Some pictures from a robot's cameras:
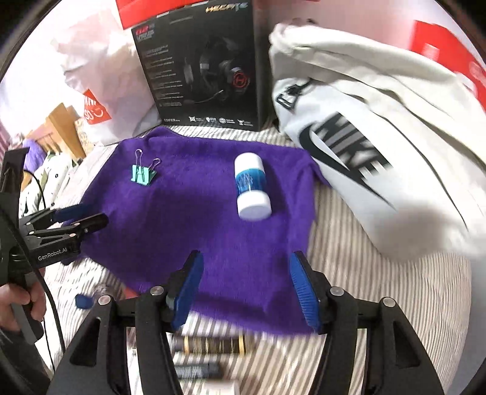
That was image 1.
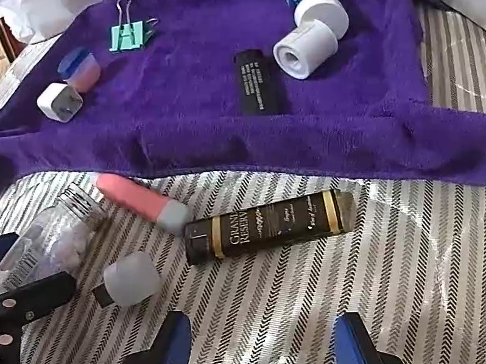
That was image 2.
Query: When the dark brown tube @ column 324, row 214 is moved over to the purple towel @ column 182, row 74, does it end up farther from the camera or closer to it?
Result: farther
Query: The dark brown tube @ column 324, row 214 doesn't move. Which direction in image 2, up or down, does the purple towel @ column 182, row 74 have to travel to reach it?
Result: down
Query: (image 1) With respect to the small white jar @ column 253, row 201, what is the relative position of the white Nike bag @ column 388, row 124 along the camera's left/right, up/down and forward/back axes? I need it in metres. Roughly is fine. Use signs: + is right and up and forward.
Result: 0.13, 0.07, -0.06
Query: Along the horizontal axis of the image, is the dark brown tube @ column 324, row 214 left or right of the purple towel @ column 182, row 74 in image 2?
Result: right
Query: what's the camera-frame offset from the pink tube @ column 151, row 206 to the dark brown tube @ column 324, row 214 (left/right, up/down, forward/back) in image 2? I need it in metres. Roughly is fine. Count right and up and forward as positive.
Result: 0.09, -0.01, -0.02
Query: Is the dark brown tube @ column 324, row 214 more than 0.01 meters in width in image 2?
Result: yes
